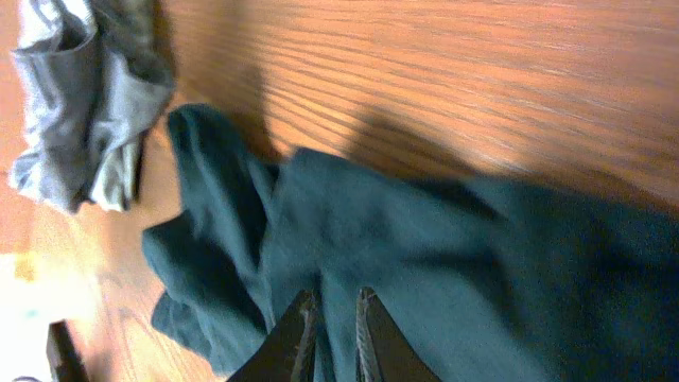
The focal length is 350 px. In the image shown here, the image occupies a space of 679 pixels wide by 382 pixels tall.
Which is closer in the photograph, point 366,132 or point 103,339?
point 366,132

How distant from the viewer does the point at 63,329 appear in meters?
0.575

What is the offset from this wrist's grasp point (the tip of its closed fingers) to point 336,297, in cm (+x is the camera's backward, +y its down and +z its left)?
(-6.7, 1.6, 0.0)

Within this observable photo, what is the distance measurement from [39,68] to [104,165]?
0.361ft

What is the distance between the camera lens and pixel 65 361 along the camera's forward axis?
52.2 cm

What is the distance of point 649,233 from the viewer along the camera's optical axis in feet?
0.348

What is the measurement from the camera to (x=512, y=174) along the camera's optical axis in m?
0.135

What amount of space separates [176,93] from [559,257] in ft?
1.088

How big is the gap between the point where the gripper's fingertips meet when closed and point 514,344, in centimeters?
6.5

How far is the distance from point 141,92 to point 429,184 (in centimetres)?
28.7

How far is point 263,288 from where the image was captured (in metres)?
0.200

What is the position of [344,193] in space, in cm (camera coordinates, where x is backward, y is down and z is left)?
(-16.5, 0.2, -0.4)

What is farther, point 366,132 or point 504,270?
point 366,132

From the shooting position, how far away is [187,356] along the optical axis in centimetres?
30.4

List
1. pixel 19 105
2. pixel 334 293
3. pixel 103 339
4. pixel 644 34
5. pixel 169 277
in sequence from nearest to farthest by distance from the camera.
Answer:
pixel 644 34, pixel 334 293, pixel 169 277, pixel 103 339, pixel 19 105

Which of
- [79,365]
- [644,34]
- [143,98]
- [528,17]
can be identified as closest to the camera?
[644,34]

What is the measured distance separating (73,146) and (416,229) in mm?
360

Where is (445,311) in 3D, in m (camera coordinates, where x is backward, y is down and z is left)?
(-0.130, 0.046, -0.041)

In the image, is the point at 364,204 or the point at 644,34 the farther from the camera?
the point at 364,204

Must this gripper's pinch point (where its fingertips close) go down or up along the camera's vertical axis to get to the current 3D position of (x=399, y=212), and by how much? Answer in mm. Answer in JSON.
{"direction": "up", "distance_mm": 25}

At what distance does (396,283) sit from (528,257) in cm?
5.1

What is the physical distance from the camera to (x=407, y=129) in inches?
6.55

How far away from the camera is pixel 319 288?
0.548 ft

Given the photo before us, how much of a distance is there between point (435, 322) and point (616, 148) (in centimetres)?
8.8

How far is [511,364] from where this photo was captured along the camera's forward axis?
115 mm

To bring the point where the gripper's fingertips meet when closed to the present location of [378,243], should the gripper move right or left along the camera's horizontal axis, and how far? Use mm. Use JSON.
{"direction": "right", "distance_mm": 19}

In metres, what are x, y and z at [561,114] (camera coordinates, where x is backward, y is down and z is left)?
(-0.125, -0.028, -0.083)
